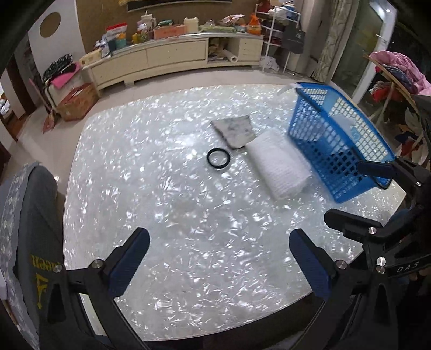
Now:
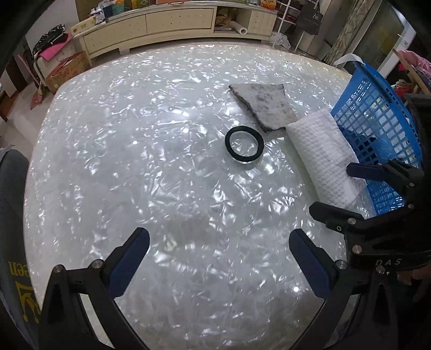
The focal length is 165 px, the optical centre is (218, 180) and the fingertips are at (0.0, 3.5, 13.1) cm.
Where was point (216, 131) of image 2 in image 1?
[202, 152]
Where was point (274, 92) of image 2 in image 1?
[241, 122]
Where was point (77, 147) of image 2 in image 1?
[113, 164]
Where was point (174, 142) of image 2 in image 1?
[176, 160]
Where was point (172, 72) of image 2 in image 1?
[173, 113]
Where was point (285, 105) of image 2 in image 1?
[248, 131]
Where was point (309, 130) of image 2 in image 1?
[260, 145]
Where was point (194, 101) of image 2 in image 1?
[189, 134]
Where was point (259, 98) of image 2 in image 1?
[230, 129]
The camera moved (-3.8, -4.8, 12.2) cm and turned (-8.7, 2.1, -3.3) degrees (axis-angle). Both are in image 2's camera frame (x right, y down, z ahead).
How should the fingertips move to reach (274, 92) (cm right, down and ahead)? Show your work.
Same point in image 1: (241, 122)
Lens distortion: too large to triangulate
Estimated depth: about 22.7 cm
Right of the camera: about 8.9 cm
Down from the camera: about -14.1 cm
From the fingertips = (right, down, depth) - fingertips = (8.9, -14.1, 22.7) - (0.0, 3.5, 13.1) = (8.9, -17.6, 9.6) cm
Between the fingers? no
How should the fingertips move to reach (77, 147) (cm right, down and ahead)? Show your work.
Same point in image 1: (113, 164)
Lens distortion: too large to triangulate
Estimated depth: about 16.5 cm
Right of the camera: about -19.6 cm
Down from the camera: about -4.5 cm
From the fingertips = (right, down, depth) - fingertips = (-19.6, -4.5, 16.5) - (0.0, 3.5, 13.1) = (-19.6, -8.0, 3.4) cm
Between the fingers? no
